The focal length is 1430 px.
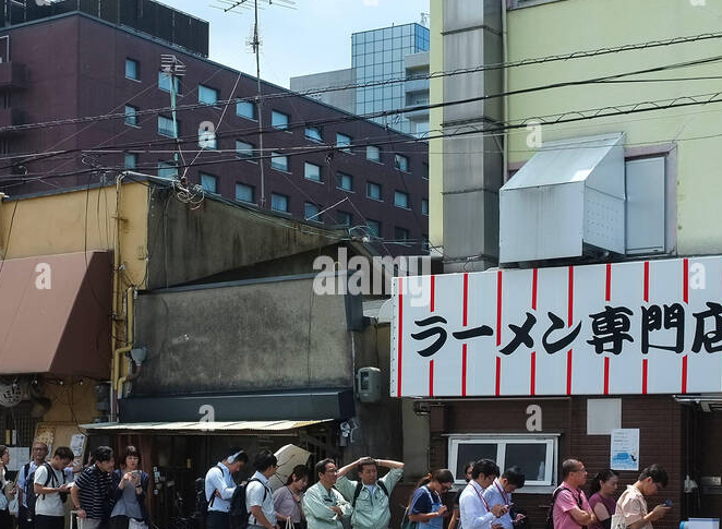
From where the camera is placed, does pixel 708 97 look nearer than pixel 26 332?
Yes

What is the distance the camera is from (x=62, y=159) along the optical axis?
62934mm

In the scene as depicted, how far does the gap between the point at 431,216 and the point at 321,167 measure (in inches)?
2228

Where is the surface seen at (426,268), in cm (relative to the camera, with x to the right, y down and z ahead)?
(78, 5, 1690)

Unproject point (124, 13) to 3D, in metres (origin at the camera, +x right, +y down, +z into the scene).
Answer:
(-10.98, -11.65, 67.18)

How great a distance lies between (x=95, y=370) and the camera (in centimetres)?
1900

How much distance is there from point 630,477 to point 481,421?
196 centimetres

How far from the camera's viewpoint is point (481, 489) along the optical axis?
13.9 m

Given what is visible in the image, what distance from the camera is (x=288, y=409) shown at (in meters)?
17.0

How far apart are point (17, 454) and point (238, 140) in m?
47.7

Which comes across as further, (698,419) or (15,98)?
(15,98)

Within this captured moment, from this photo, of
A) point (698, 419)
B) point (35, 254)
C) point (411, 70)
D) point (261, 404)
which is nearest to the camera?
point (698, 419)

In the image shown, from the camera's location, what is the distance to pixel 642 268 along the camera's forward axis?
14.7 m

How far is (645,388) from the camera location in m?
14.5

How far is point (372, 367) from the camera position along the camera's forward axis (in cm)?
1716

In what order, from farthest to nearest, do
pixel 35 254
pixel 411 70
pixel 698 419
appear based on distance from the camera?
pixel 411 70 > pixel 35 254 > pixel 698 419

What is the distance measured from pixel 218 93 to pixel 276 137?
3.59 meters

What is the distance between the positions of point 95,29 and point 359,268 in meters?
50.2

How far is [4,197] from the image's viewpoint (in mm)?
21342

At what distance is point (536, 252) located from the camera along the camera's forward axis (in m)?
15.1

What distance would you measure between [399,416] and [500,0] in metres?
5.12

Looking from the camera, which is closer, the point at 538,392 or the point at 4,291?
the point at 538,392

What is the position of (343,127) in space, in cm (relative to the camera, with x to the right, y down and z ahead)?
(-91, -695, 7277)
